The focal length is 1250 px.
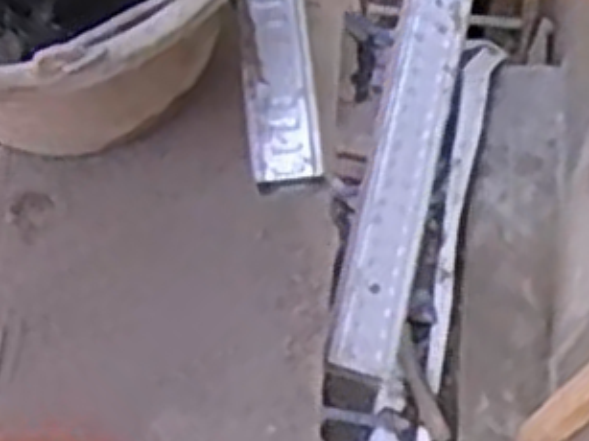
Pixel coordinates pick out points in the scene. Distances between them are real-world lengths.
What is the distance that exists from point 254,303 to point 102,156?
118 mm

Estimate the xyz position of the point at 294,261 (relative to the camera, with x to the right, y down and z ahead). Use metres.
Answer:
(-0.001, 0.022, 0.676)

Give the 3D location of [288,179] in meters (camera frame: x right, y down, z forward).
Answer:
(-0.003, -0.020, 0.612)

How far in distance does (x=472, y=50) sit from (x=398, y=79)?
7.044 feet

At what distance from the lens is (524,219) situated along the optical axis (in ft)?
8.493

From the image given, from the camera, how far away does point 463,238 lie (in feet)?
8.452

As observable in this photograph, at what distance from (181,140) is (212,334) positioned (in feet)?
0.370

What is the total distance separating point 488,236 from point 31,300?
1.990 m

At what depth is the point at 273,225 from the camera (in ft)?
2.233

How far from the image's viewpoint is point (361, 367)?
674 millimetres

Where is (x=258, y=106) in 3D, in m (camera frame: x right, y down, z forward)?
(-0.018, -0.057, 0.618)

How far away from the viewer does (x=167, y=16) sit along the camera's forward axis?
1.720ft

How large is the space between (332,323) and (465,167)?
6.654 feet

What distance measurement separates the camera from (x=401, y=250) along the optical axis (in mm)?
696

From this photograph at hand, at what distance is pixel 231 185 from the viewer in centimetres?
69.2

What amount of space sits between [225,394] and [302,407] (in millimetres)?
39

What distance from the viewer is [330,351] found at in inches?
26.09

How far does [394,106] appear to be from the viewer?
28.49 inches
